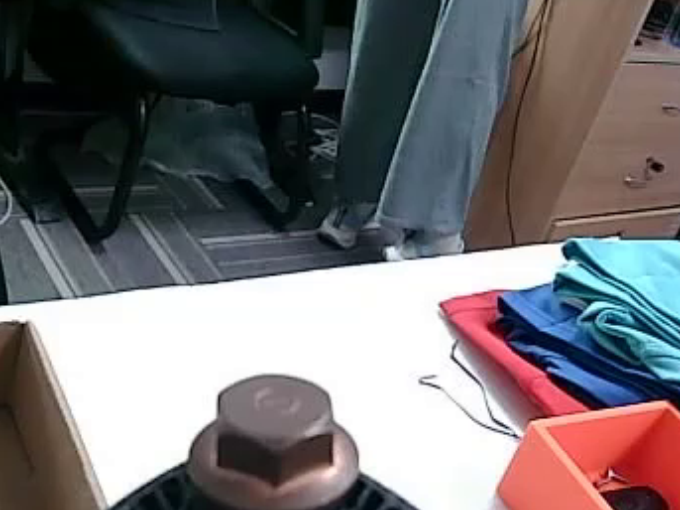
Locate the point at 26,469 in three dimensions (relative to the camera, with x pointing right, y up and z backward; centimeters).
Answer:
(-14.1, -9.6, -39.3)

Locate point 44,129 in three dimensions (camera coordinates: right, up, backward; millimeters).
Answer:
(-641, 270, -1952)

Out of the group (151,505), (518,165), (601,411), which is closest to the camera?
(151,505)

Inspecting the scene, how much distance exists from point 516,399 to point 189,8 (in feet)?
4.707

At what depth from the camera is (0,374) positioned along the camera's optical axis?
41.0 centimetres

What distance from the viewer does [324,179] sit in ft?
7.030

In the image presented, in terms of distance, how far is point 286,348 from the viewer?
52.2 cm

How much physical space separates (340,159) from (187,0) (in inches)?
17.41

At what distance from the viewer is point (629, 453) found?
0.495m

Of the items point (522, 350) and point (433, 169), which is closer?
point (522, 350)

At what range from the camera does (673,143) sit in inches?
75.52

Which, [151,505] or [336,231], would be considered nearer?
[151,505]

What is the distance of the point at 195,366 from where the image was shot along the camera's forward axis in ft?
1.599

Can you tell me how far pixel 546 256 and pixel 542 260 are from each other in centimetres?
1.0

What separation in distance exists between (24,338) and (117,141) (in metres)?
1.636

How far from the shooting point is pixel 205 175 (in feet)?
6.685

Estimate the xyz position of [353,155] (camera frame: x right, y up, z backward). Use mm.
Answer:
(26, 189, -1735)

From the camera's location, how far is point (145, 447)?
427 millimetres

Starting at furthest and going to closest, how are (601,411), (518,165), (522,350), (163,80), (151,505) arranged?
(518,165) > (163,80) > (522,350) > (601,411) > (151,505)

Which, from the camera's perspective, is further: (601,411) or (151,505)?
(601,411)

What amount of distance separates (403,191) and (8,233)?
0.736 metres

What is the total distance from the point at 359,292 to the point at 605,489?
7.83 inches

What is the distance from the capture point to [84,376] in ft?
1.503
